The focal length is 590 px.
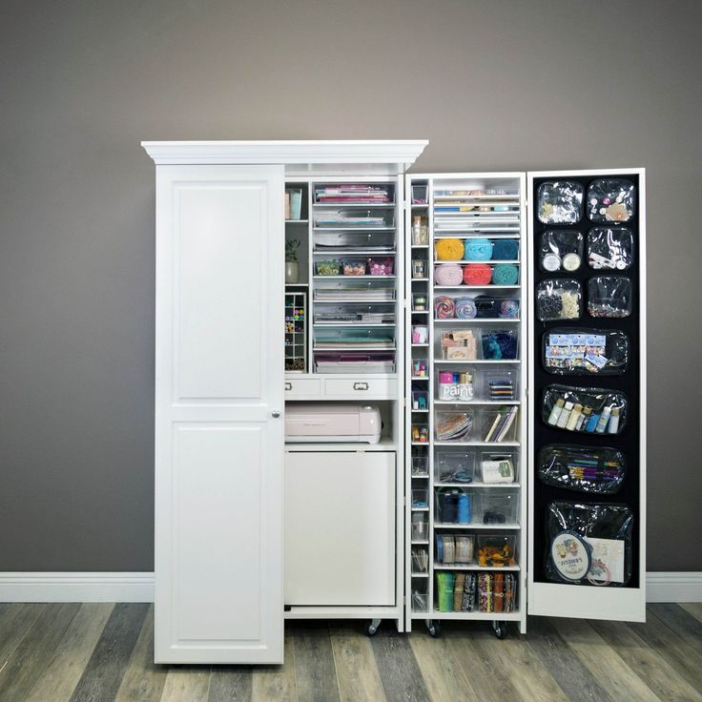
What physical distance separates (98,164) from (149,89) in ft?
1.54

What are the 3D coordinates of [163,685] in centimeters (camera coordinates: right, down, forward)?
(-75, 133, 234)

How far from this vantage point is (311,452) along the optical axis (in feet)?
8.86

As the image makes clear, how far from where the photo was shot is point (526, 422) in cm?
271

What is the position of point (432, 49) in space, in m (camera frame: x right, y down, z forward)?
(0.42, -1.56, 3.04)

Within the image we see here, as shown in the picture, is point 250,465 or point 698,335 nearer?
point 250,465

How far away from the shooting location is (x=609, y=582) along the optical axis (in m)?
2.66

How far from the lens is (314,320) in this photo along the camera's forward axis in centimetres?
277

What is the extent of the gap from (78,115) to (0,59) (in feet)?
1.59

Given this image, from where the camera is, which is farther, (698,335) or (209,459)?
(698,335)

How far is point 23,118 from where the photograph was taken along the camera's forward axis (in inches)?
119

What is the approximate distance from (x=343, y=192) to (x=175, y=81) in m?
1.13

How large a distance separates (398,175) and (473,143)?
627 mm

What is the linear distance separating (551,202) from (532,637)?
200 cm

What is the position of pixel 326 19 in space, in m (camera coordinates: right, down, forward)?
(-0.13, -1.71, 3.03)

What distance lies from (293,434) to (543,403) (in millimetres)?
1158

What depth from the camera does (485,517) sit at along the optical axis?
2.78m

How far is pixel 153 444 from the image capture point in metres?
3.06

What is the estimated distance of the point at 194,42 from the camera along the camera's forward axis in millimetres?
3035

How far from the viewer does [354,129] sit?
120 inches
